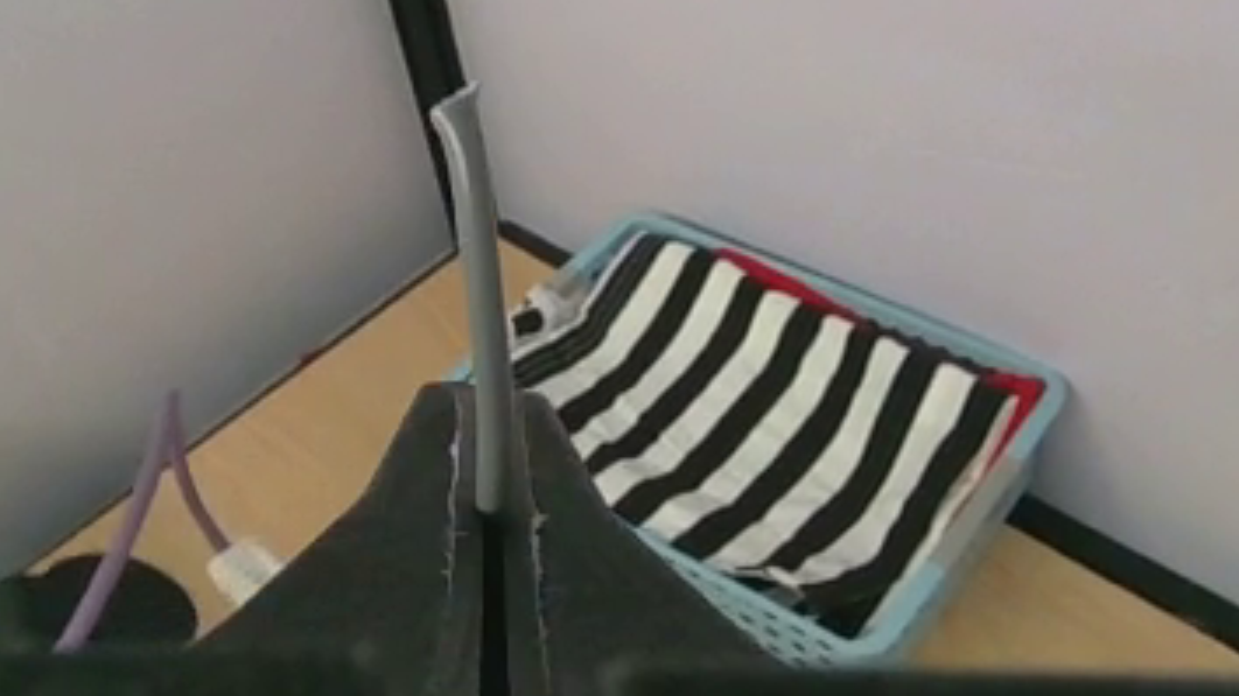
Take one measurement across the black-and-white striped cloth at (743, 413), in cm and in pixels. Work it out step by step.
Real size ≈ 27.2 cm
Opposite edges: (535, 305), (951, 522)
Size in pixels = √((951 - 535)² + (522 - 305)²) = 469 px
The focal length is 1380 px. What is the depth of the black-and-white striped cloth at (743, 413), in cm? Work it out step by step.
Depth = focal length × real size / size in pixels = 1380 × 27.2 / 469 = 80.0 cm
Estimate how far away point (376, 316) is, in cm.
99.2
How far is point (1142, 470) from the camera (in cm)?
71.2
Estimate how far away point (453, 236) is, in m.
1.096
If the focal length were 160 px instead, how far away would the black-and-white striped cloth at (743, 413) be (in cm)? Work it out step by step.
Depth = focal length × real size / size in pixels = 160 × 27.2 / 469 = 9.3 cm
